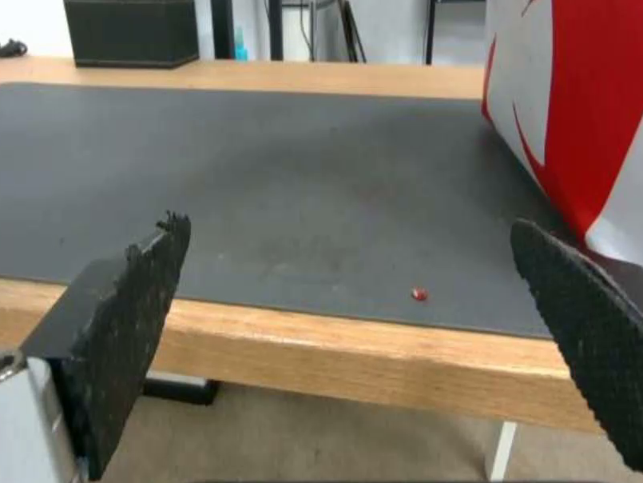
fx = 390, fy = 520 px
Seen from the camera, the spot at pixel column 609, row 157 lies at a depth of 19.2cm.
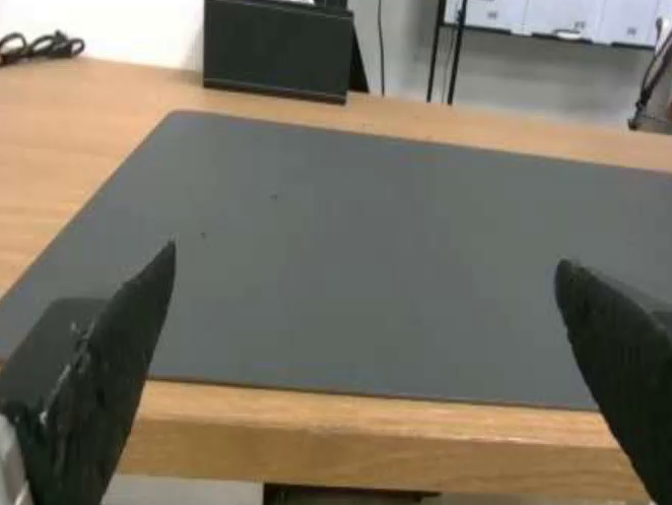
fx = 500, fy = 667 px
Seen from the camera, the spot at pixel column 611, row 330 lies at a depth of 10.7cm.
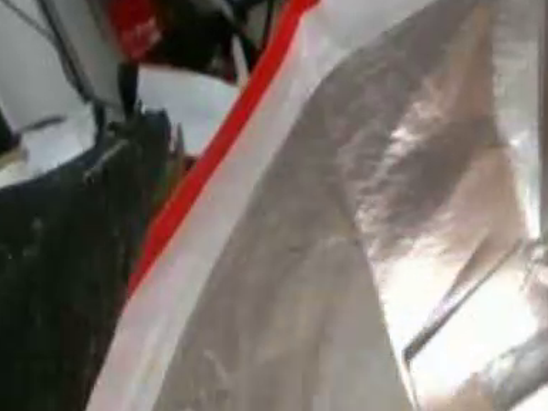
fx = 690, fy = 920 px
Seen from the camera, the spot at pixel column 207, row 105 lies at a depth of 193.4cm.
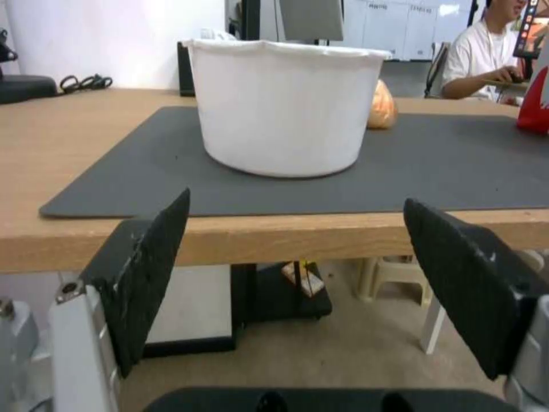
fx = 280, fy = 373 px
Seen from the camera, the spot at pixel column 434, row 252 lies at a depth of 10.5cm.
